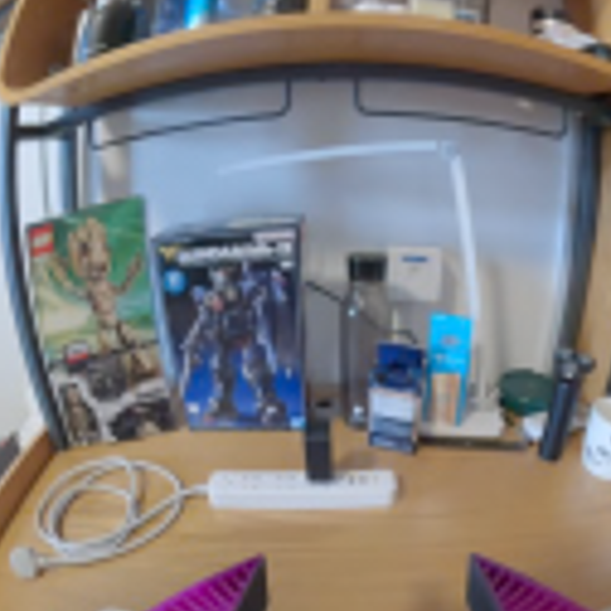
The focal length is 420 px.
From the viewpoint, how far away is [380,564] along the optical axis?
14.41 inches

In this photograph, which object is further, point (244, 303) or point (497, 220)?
point (497, 220)

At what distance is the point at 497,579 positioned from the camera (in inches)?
4.19

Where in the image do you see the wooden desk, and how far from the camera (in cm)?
(351, 569), 36.4 cm

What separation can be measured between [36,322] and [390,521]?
57.1cm

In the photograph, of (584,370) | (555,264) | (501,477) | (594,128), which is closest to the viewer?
(584,370)

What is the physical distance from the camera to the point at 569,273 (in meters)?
0.64

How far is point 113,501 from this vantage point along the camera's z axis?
47.8 centimetres

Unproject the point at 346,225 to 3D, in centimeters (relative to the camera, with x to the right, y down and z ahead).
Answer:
(6.4, -13.3, 68.6)

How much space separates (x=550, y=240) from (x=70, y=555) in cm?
86.6

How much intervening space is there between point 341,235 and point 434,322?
0.23 metres

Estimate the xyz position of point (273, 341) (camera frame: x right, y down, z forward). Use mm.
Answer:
(-42, 47, 564)

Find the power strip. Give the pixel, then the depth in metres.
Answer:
(298, 487), 0.460 metres

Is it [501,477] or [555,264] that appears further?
[555,264]

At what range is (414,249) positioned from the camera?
0.64m

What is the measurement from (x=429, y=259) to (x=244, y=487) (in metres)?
0.42

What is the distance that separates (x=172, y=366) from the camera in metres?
0.59

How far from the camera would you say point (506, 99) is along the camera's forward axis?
591 mm

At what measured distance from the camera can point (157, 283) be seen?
54.6cm
